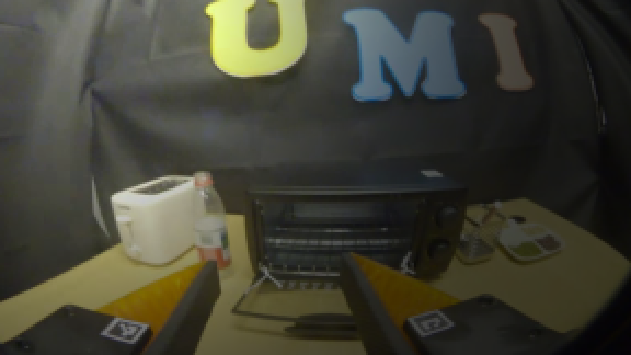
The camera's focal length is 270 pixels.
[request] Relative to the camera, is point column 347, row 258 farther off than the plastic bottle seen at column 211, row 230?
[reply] no
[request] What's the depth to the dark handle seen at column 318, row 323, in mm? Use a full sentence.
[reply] The estimated depth of the dark handle seen at column 318, row 323 from the camera is 309 millimeters.
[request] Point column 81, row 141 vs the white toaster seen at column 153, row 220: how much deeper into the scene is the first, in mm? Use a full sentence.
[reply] Subtracting the depth of the white toaster seen at column 153, row 220 from that of point column 81, row 141 gives 194 millimeters.
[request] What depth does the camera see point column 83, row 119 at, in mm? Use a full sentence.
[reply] Point column 83, row 119 sits 652 millimeters from the camera.
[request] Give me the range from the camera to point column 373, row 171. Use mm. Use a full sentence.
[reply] Measured from the camera, point column 373, row 171 is 526 millimeters away.
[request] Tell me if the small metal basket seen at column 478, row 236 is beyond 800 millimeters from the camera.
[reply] no
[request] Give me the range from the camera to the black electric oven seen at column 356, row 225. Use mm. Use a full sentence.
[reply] Along the camera's viewing axis, the black electric oven seen at column 356, row 225 is 635 millimeters out.
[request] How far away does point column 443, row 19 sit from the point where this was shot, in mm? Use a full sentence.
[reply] From where the picture was taken, point column 443, row 19 is about 652 millimeters away.
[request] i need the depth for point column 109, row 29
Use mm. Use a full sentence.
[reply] Point column 109, row 29 sits 650 millimeters from the camera.
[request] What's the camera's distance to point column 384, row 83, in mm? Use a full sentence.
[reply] The range from the camera to point column 384, row 83 is 711 millimeters.
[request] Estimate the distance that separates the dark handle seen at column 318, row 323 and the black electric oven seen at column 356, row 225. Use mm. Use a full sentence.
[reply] Taking depth into account, the dark handle seen at column 318, row 323 and the black electric oven seen at column 356, row 225 are 349 millimeters apart.
